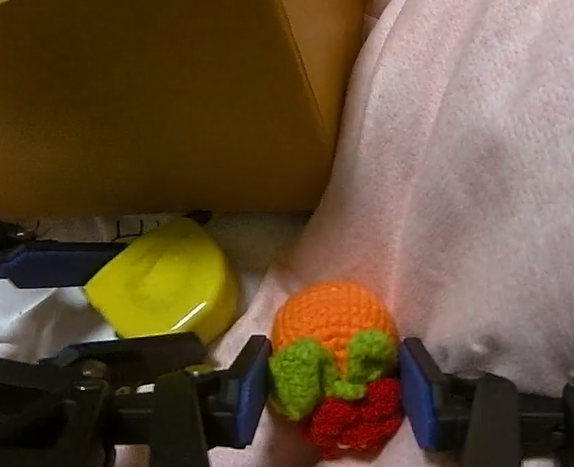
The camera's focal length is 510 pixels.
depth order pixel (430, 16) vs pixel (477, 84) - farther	Pixel (430, 16)
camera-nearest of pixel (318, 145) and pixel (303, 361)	Pixel (303, 361)
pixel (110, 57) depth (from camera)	0.146 m
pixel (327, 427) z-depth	0.119 m
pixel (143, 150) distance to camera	0.186 m
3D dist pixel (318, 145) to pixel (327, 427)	0.092 m
